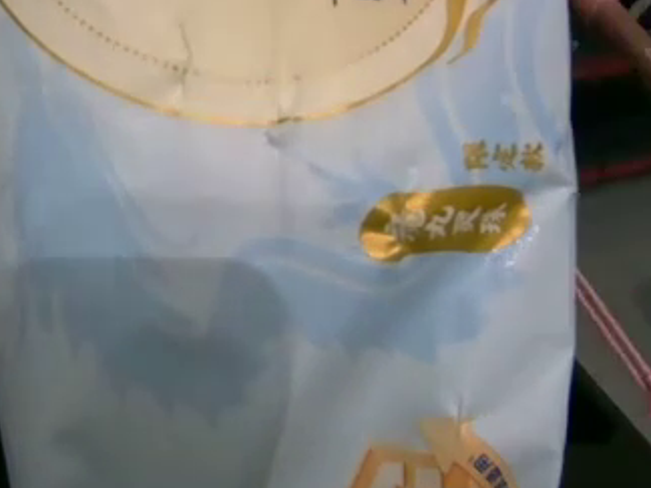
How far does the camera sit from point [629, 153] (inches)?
68.8 in or so.

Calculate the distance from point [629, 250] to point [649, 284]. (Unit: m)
Estimated: 0.092 m.

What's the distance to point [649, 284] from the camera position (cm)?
The camera is 171.1 cm from point [649, 284].

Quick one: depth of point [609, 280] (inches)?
65.8 in, roughly.

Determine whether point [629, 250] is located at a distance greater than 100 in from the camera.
No

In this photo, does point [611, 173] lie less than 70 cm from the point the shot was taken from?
No

